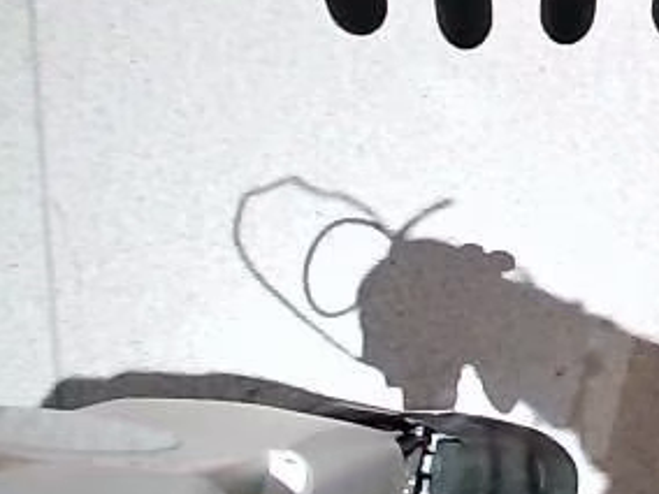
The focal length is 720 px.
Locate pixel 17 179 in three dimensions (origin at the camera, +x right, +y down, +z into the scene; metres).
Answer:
(-0.208, -0.047, 0.557)

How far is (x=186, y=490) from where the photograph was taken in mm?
204

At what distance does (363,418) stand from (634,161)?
10.77 inches

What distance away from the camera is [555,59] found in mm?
535

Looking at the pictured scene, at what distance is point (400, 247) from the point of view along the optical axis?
522 millimetres

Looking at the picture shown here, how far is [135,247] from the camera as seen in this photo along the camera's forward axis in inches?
21.31

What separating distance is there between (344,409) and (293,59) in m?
0.26

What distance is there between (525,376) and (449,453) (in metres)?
0.08

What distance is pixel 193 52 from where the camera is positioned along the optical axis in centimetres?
56.3

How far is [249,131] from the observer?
54.8cm

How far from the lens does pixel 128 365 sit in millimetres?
527

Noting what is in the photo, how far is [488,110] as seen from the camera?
1.750 feet

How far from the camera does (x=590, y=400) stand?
48.7 cm

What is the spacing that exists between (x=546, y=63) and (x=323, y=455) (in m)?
0.39

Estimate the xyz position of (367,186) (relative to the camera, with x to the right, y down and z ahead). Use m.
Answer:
(0.029, -0.044, 0.532)

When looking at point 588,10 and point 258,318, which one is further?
point 258,318

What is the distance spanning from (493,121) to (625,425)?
0.24 metres

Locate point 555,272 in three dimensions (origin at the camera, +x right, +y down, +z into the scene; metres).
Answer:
(0.163, 0.019, 0.506)

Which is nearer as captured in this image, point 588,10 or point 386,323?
point 588,10

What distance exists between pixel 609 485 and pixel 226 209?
1.081 feet

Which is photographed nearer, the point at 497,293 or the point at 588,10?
the point at 588,10
